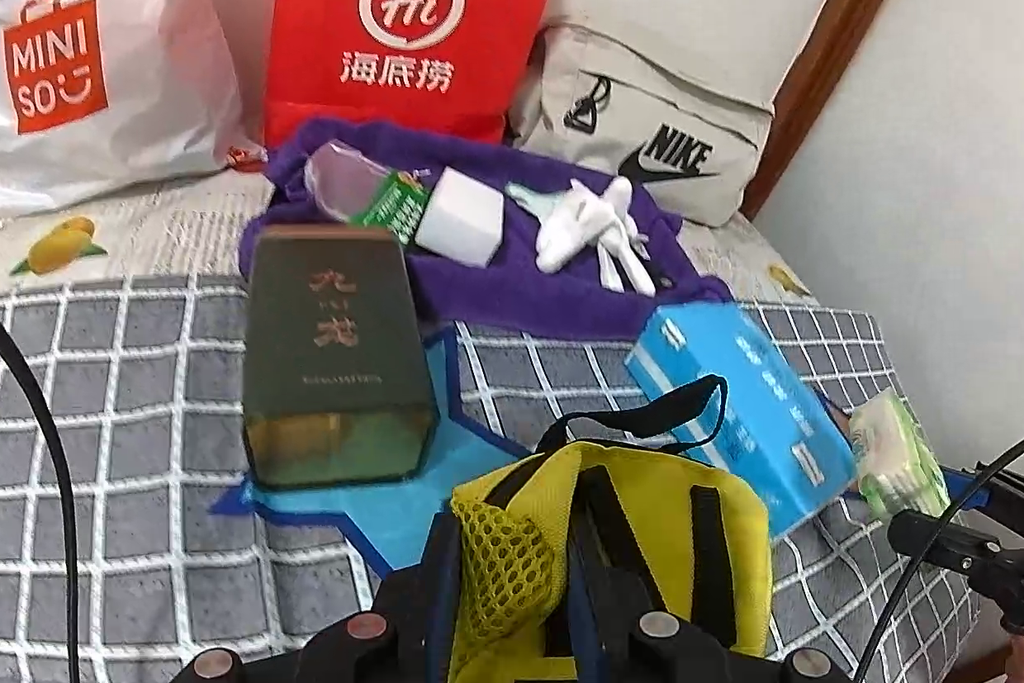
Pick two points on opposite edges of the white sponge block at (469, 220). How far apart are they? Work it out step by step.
Real size: about 5.3 cm
Edges: (427, 204), (502, 234)
Size in pixels = sqrt((502 - 427)^2 + (234 - 204)^2) = 81 px
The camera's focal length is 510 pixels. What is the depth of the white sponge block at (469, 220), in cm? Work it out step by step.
Depth = focal length * real size / size in pixels = 510 * 5.3 / 81 = 33.4 cm
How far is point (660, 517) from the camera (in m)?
0.139
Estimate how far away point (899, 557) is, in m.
0.301
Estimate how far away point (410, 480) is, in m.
0.239
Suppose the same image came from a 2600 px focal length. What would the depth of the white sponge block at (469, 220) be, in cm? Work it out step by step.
Depth = focal length * real size / size in pixels = 2600 * 5.3 / 81 = 170.1 cm
